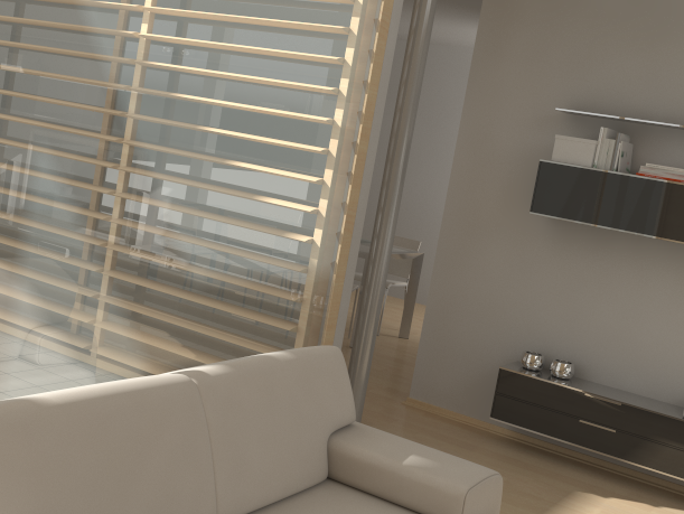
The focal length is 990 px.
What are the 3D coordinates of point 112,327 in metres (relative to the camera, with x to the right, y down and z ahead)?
(-0.87, 0.27, 3.73)

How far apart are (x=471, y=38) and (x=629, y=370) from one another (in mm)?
4537

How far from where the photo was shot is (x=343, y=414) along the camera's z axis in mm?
3527

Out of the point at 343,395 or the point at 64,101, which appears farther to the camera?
the point at 343,395

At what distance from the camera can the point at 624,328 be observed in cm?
569

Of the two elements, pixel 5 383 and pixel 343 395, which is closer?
pixel 5 383

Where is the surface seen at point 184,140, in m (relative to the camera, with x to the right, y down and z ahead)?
(-0.62, -0.46, 3.85)

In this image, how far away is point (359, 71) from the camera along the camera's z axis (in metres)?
4.89

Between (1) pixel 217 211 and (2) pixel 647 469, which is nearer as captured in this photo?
(1) pixel 217 211

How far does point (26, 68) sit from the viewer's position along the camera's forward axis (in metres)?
3.10

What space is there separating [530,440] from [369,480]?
2.81 metres

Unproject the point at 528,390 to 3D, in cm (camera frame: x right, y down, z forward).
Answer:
(105, 75, 566)

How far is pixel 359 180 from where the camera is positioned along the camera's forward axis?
16.8 ft

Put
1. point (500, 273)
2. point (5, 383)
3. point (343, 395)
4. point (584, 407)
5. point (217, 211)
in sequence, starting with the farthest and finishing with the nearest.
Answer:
point (500, 273), point (584, 407), point (217, 211), point (343, 395), point (5, 383)

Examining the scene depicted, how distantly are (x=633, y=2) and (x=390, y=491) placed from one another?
351cm

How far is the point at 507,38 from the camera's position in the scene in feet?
19.6

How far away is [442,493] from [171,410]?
3.24 ft

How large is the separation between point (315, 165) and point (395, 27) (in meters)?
0.93

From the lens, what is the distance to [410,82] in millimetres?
5316

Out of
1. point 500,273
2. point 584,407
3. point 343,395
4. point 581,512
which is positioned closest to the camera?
point 343,395

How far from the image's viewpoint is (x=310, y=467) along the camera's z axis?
130 inches

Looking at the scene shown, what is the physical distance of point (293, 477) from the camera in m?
3.22

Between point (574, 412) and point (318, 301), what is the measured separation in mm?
1608
